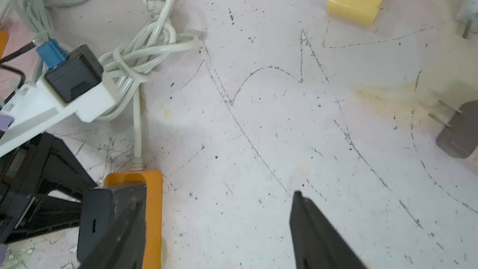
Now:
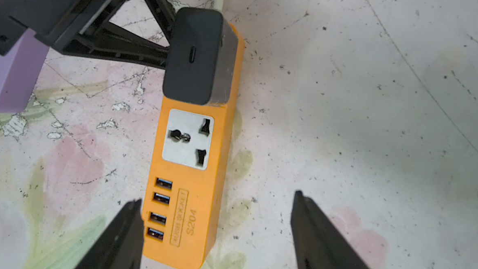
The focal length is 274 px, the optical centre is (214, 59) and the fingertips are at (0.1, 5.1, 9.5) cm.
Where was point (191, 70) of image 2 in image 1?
[93, 238]
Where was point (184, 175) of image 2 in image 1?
out of view
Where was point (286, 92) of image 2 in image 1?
[196, 216]
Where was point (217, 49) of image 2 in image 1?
[110, 219]
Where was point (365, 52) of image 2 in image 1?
[246, 173]
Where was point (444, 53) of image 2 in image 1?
[299, 165]
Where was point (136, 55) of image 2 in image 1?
[65, 224]
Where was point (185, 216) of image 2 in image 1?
out of view
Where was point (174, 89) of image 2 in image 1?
[83, 255]
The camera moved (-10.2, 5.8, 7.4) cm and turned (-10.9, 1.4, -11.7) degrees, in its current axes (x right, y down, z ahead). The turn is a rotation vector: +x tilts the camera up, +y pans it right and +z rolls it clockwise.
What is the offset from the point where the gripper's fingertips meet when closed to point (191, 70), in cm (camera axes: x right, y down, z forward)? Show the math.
Same point in image 1: (93, 238)
Lens distortion: small
With the camera's turn undone = (93, 238) rotated by (10.9, -1.4, 11.7) degrees = (70, 147)
Disparity in x = 70 - 191 = -121 px
Pixels from centre = 70 - 214 = -144 px
Depth = (focal length × move right - pixels from centre × move ahead) / disparity = (274 × (-10.2) - (-144) × 7.4) / (-121) = (-2794.8 - (-1065.6)) / (-121) = -1729.2 / (-121) = 14.3 cm
Right of the camera = (x - centre x) × depth / focal length = (191 - 214) × 14.3 / 274 = -1.2 cm
Down from the camera = (y - centre y) × depth / focal length = (70 - 59) × 14.3 / 274 = 0.6 cm
Offset = (right, down, depth) - fingertips = (-1.2, 0.6, 14.3) - (0.1, 5.1, 9.5) = (-1.3, -4.5, 4.8) cm
Between the fingers? no
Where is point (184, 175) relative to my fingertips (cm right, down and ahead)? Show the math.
Same point in image 1: out of view, so can't triangulate
Depth ≈ 19.0 cm
Right of the camera ≈ -2.1 cm
Down from the camera ≈ 7.5 cm
Offset = (right, down, depth) - fingertips = (-2.1, 7.5, 19.0) - (0.1, 5.1, 9.5) = (-2.2, 2.4, 9.5) cm
Between the fingers? no
